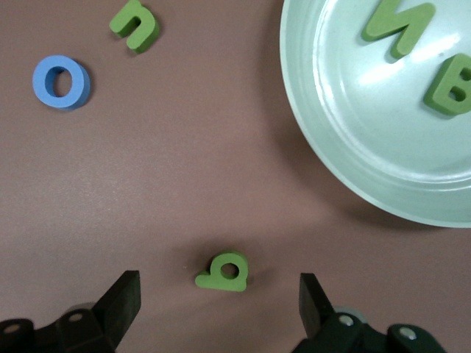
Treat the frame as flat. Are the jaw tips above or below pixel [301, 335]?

Above.

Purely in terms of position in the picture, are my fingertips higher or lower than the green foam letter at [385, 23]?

Lower.

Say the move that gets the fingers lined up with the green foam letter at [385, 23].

Right 4 inches; up 6 inches.

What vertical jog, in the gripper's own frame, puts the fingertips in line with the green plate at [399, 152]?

Up 3 inches.

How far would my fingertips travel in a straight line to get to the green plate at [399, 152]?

5 inches.

